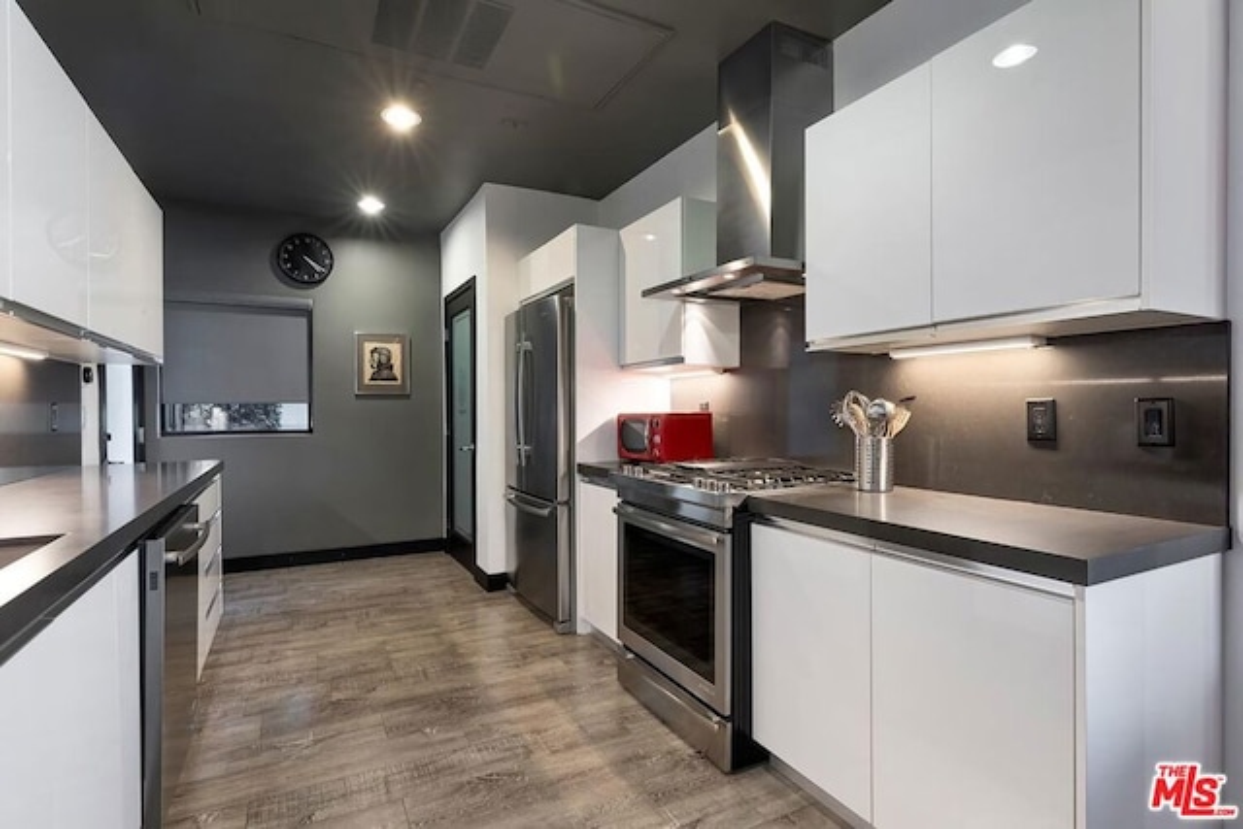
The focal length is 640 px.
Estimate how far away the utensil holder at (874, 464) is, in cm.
211.1
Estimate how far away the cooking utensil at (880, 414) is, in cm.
211.3
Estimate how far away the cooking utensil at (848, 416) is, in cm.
216.2
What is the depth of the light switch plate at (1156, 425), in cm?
155.2
